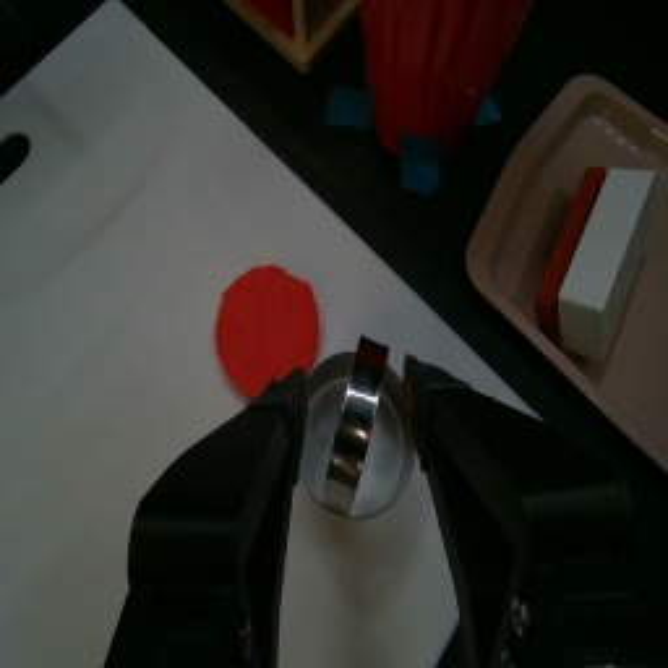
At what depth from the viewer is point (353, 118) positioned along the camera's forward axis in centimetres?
23.8

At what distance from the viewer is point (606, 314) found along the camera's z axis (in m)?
0.181

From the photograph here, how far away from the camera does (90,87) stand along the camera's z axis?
0.248m

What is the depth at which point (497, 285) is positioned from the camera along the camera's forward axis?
21.3 centimetres

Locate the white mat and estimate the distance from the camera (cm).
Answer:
(157,288), 21.1 cm

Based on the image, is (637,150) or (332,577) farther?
(637,150)

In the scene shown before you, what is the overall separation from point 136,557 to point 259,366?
124 mm

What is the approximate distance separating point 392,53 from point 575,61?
0.148m

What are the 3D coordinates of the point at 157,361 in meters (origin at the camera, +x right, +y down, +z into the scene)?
(-0.087, 0.011, 0.200)

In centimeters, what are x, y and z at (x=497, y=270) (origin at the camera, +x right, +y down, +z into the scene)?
(8.5, -2.4, 21.5)

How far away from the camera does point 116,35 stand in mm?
259

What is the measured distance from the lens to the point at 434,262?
8.49 inches

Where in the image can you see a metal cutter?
(356, 418)

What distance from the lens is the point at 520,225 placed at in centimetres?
22.2

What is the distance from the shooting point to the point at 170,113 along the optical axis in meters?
0.242

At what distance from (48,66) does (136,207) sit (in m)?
0.104

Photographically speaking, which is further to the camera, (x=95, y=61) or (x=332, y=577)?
(x=95, y=61)

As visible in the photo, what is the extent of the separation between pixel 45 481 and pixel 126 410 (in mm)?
41
